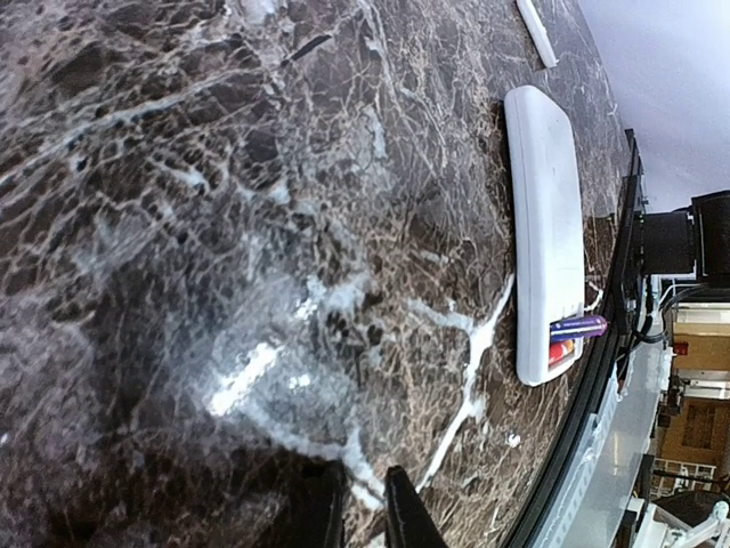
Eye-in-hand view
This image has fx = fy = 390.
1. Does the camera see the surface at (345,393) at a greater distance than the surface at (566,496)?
No
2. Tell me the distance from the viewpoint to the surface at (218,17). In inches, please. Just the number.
3.0
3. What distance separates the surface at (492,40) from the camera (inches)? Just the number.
6.3
